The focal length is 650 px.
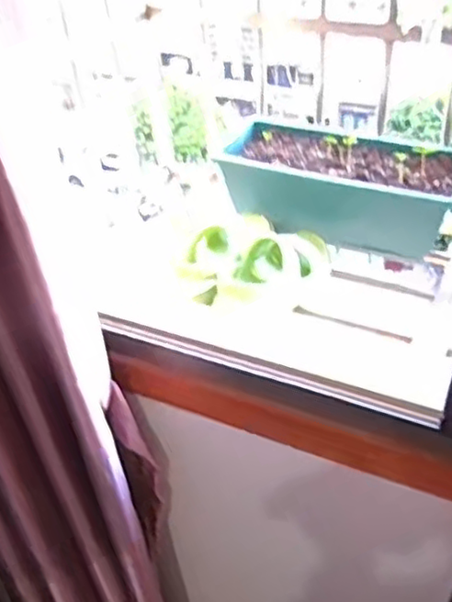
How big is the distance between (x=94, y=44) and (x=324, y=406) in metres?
0.790

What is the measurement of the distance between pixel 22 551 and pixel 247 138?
2.753 feet

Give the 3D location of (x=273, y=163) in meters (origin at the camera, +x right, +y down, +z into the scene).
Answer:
(0.085, -0.237, 1.207)

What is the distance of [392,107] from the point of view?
119.2 centimetres

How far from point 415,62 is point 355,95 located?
113mm

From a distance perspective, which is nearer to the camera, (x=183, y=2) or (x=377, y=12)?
(x=377, y=12)

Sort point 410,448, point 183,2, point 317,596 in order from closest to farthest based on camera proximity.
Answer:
point 410,448
point 317,596
point 183,2

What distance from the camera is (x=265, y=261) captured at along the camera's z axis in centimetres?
108.8

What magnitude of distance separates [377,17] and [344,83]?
0.114 m

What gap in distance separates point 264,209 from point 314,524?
0.636 metres

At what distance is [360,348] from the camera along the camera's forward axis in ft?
3.310

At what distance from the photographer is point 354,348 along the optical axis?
1.012m

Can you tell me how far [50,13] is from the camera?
1.100 meters

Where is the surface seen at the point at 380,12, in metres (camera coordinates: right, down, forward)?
(0.250, -0.456, 1.126)

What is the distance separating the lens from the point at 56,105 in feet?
3.809

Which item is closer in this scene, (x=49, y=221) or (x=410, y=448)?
(x=410, y=448)

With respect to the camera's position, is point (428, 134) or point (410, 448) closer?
point (410, 448)

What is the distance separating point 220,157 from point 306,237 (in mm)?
237

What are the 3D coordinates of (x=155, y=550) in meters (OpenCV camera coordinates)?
(-0.118, 0.420, 1.043)

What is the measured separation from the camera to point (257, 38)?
48.85 inches

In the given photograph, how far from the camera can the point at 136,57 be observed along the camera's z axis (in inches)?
52.16

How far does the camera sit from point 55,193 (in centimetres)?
119.1

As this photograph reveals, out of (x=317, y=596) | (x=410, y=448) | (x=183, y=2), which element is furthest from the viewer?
(x=183, y=2)
